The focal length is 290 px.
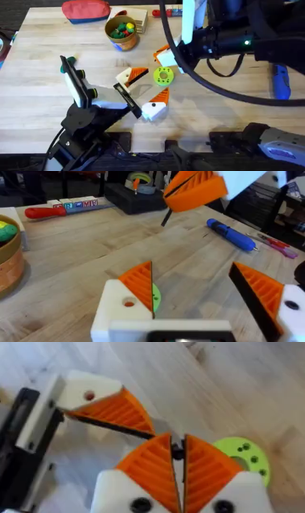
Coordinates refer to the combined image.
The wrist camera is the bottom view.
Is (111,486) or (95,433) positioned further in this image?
(95,433)

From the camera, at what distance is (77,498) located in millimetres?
429

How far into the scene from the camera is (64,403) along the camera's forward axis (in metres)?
0.26

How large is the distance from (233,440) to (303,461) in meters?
0.10

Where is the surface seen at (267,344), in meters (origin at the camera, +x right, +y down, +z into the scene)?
(0.166, -0.120, 0.412)

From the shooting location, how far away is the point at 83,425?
0.45 metres

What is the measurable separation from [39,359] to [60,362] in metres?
0.04

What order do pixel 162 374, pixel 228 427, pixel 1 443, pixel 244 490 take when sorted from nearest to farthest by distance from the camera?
pixel 244 490, pixel 1 443, pixel 228 427, pixel 162 374

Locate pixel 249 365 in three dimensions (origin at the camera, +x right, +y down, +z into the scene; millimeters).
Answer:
(138, -89, 411)

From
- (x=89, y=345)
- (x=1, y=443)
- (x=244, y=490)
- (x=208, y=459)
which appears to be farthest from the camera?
(x=89, y=345)

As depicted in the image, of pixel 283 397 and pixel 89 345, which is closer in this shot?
pixel 283 397

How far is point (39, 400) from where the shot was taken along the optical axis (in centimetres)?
25.0

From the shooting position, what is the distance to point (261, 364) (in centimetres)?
40.8

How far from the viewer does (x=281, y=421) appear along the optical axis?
38.5 centimetres

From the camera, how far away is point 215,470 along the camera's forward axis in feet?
0.53

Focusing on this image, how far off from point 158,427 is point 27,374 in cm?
23.3

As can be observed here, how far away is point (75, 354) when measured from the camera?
476 mm

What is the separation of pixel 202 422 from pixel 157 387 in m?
0.09

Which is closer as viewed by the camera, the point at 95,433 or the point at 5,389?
the point at 95,433

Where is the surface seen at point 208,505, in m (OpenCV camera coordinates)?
(0.027, 0.038, 0.140)

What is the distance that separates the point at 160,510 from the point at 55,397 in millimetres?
161

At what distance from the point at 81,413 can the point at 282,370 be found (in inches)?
11.39

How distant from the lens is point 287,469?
1.219 ft
